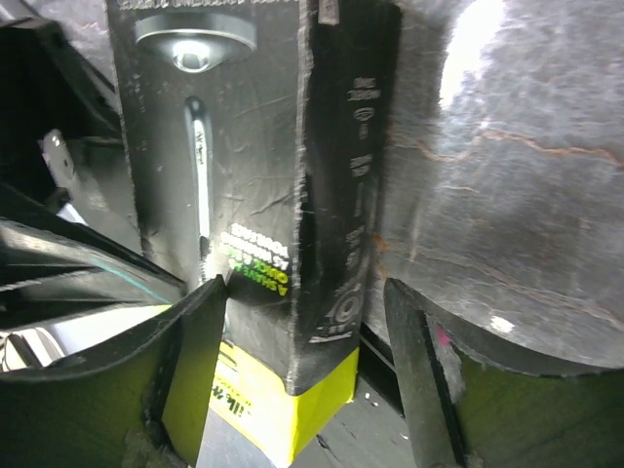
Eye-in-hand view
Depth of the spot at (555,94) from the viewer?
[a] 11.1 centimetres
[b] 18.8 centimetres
[a] 11.1 centimetres

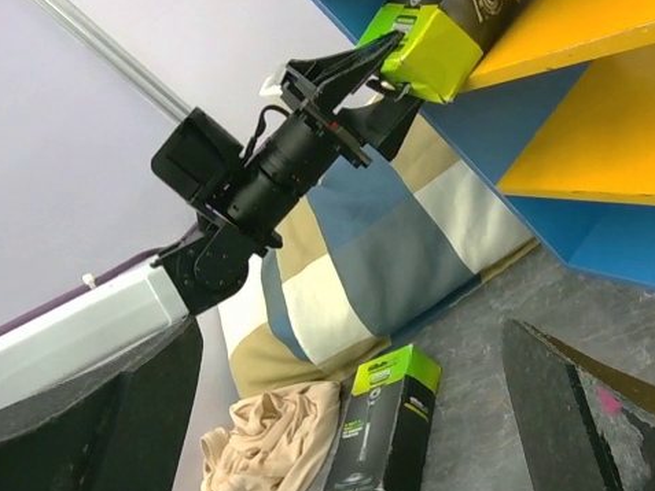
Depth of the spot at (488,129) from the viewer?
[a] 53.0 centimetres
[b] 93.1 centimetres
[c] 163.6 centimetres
[a] 53.0 centimetres

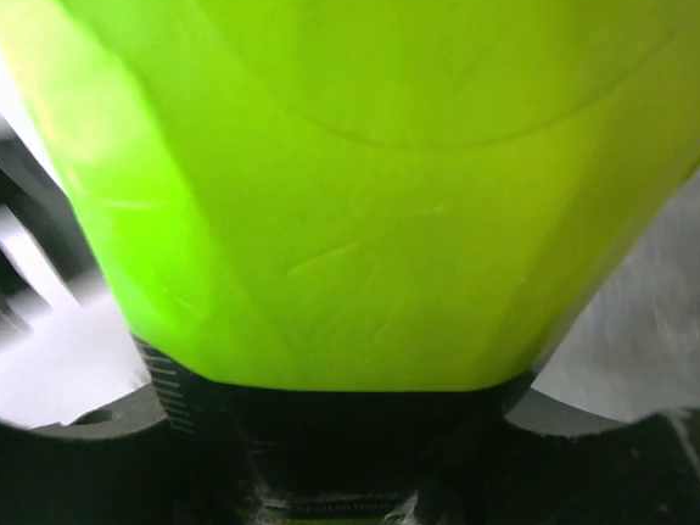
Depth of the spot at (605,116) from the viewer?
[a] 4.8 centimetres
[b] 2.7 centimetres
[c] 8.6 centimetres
[a] 4.8 centimetres

